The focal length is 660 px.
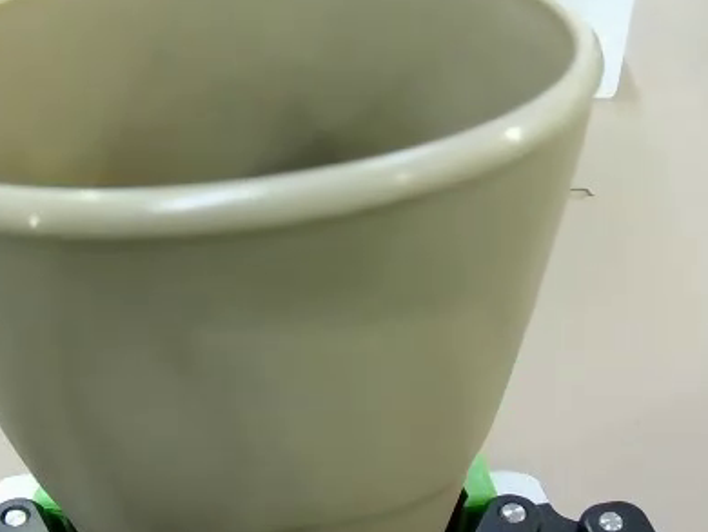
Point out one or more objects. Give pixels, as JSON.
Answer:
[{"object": "cup", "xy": [231, 264]}]

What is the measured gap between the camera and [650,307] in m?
0.252

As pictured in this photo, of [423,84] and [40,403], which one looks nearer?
[40,403]

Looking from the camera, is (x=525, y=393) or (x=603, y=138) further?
(x=603, y=138)

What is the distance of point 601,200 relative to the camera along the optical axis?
30.8cm

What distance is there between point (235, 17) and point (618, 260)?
0.724 feet

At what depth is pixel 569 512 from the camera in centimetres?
18.7

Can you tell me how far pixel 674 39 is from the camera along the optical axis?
0.475 metres

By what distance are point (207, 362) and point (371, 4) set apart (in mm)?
72

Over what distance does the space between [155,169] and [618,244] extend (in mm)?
229

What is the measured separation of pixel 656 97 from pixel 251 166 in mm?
361

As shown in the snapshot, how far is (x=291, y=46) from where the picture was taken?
0.109 metres

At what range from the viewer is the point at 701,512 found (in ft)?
0.591

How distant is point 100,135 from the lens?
105 millimetres

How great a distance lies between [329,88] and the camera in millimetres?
111

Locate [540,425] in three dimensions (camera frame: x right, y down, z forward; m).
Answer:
(0.063, 0.054, 0.213)

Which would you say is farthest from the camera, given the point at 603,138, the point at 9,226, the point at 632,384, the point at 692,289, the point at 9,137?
the point at 603,138

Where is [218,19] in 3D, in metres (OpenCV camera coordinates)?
(-0.022, -0.042, 0.105)
